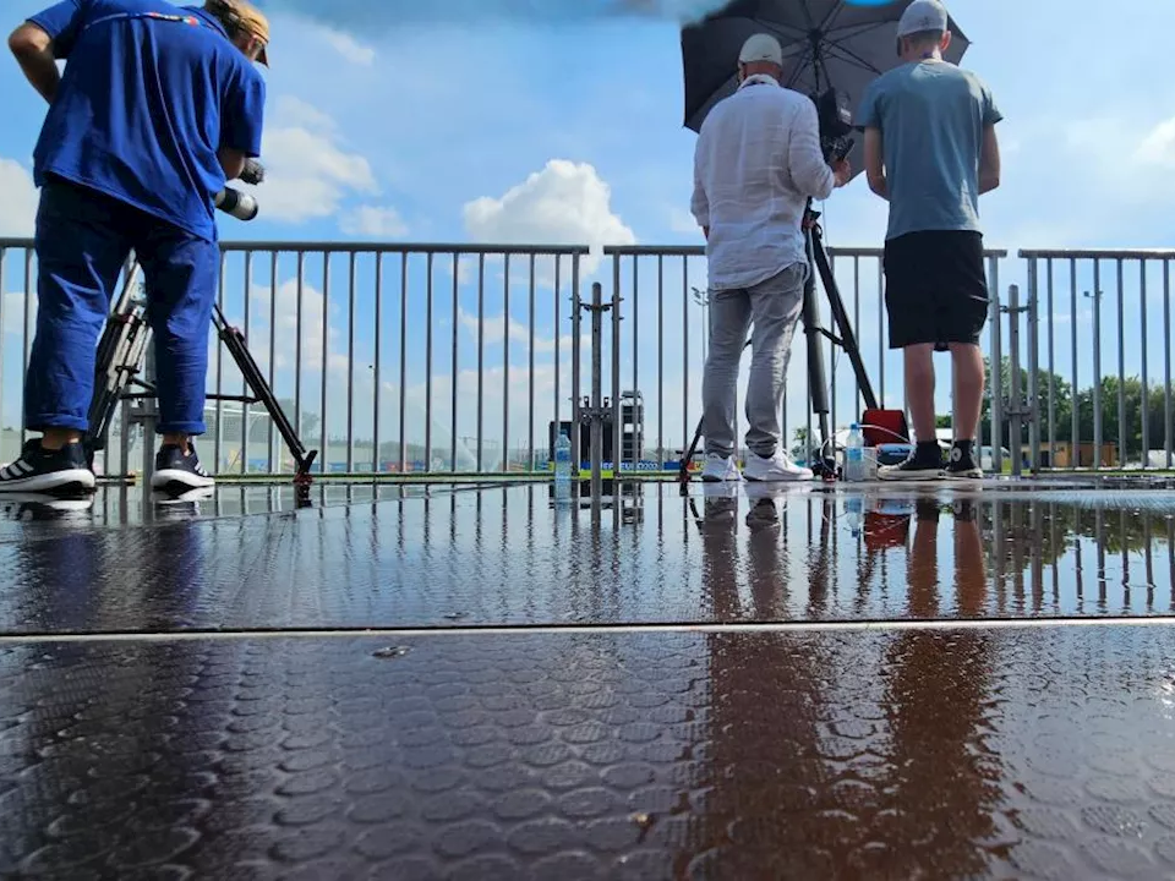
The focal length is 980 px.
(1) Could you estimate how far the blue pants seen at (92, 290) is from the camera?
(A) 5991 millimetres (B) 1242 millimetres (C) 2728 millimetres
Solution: (C) 2728 millimetres
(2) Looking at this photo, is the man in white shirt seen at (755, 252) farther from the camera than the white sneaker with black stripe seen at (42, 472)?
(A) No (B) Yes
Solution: (B) Yes
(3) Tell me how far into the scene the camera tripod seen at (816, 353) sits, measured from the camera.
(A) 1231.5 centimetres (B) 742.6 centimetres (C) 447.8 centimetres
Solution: (C) 447.8 centimetres
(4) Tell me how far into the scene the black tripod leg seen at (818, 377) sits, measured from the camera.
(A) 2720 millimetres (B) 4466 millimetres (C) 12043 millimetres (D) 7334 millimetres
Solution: (B) 4466 millimetres
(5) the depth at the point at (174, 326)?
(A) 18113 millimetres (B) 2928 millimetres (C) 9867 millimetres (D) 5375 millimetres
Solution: (B) 2928 millimetres
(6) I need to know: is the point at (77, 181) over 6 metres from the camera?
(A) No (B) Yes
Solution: (A) No
